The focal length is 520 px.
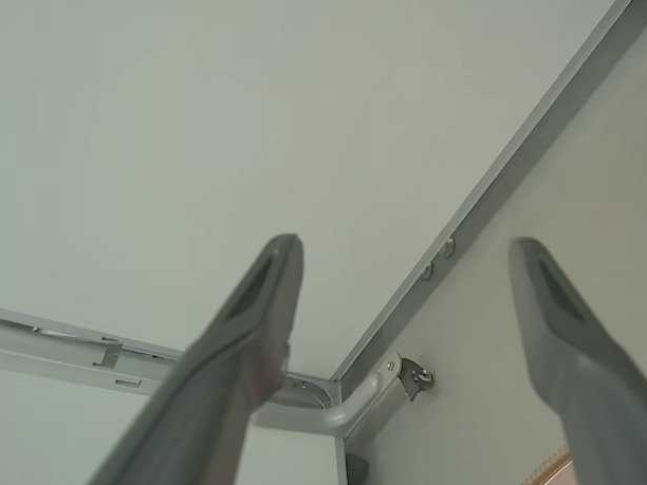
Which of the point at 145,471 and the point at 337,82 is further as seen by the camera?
the point at 337,82

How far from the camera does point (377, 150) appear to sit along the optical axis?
739 mm

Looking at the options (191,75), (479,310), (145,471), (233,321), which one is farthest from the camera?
(479,310)

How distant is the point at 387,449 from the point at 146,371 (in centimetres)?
43.3

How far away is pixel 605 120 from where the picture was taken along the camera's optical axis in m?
0.667

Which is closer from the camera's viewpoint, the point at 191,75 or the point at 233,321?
the point at 233,321

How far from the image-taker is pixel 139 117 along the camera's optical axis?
692 mm

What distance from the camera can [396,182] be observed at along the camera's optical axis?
2.539 ft

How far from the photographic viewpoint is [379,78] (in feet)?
2.197

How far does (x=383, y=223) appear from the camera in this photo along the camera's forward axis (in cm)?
82.3

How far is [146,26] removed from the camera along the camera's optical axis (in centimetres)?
62.1

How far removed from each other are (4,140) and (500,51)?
0.651 metres

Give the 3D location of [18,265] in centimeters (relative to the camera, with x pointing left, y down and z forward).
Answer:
(45.3, 3.3, 83.2)

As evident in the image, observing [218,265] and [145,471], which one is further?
[218,265]

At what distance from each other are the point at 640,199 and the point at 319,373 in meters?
0.682

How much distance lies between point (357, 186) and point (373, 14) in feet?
0.829

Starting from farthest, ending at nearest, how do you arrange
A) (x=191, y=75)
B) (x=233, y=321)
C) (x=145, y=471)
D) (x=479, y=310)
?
(x=479, y=310) > (x=191, y=75) > (x=233, y=321) > (x=145, y=471)

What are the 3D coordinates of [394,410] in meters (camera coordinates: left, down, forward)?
(-0.132, 0.305, 0.954)

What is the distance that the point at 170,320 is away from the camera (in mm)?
933

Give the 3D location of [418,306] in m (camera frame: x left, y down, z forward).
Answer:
(-0.182, 0.123, 0.986)

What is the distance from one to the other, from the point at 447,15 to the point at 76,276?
0.673m

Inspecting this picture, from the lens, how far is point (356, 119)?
70.7 centimetres

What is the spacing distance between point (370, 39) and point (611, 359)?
2.054ft
